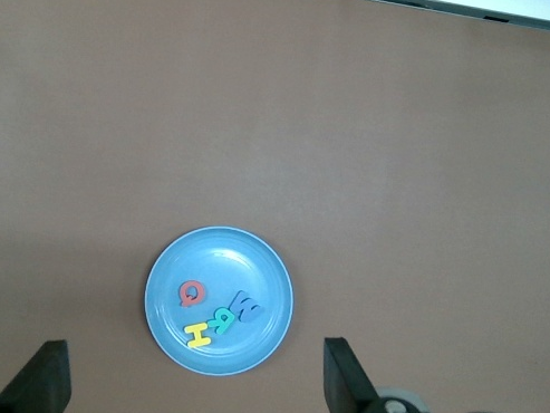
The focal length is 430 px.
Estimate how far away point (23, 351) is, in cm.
58.5
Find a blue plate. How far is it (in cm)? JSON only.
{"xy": [218, 248], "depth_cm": 59.4}
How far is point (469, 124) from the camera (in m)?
0.623
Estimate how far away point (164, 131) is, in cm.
61.1
